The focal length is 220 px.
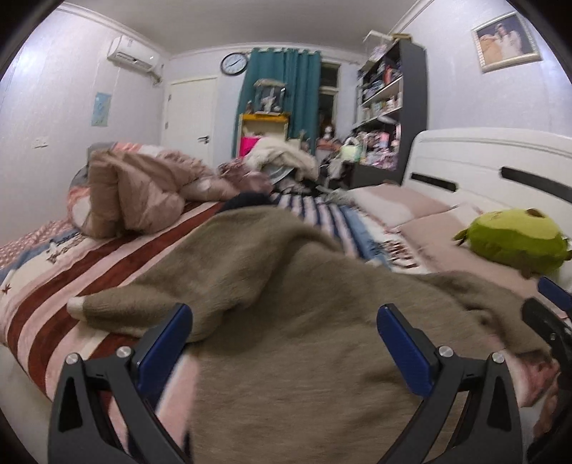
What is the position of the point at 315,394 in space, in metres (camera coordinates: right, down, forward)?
(0.036, 0.180, 0.208)

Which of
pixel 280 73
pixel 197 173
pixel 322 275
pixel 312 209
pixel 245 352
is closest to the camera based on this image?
pixel 245 352

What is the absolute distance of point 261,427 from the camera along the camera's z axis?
16.0 centimetres

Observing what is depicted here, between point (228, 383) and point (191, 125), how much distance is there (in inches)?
139.19

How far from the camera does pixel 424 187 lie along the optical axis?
1168 mm

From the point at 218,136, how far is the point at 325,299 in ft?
10.507

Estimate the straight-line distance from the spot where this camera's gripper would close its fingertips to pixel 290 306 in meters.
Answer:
0.183

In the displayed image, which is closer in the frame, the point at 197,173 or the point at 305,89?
the point at 197,173

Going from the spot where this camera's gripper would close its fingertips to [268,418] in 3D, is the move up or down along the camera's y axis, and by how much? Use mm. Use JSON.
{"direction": "down", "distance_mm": 151}

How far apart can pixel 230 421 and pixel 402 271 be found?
0.565 metres

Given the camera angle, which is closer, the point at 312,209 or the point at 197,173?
the point at 197,173

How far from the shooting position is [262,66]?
2.355 metres

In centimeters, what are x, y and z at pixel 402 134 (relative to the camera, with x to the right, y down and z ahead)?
(88.8, -80.8, 134.0)

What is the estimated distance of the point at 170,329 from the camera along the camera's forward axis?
0.087 m

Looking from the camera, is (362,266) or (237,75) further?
(237,75)

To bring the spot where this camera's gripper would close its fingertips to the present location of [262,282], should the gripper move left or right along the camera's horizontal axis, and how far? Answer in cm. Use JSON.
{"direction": "left", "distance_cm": 2.9}

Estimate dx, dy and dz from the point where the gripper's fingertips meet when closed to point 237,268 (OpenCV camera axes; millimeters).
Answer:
(-59, 0, 134)

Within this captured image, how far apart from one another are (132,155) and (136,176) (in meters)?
0.122

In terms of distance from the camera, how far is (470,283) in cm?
33.4

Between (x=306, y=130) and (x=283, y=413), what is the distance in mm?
3029

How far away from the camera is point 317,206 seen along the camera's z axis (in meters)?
1.184

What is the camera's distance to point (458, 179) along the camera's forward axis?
0.845m

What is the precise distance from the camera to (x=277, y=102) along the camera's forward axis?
248.6 centimetres

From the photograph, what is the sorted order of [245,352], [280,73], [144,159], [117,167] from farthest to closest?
1. [280,73]
2. [144,159]
3. [117,167]
4. [245,352]

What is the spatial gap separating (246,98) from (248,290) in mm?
3099

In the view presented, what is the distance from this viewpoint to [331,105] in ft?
8.814

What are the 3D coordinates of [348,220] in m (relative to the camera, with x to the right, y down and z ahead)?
(0.293, -0.097, 0.993)
